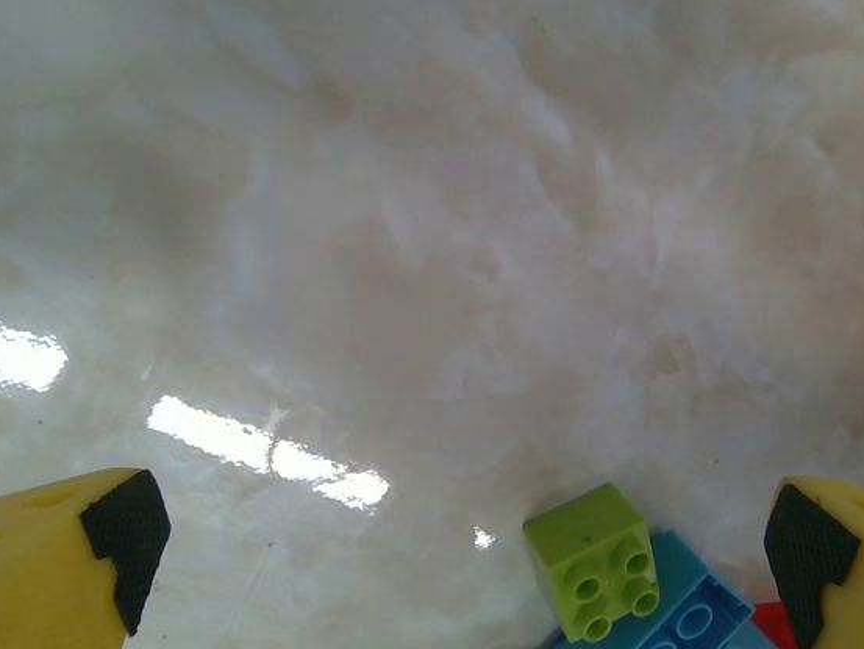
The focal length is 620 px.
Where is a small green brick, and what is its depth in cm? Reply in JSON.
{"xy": [591, 548], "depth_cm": 17.1}
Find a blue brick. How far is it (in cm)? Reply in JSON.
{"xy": [699, 613], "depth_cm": 19.2}
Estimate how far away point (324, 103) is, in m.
0.134
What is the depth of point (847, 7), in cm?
16.7
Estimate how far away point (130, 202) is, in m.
0.127
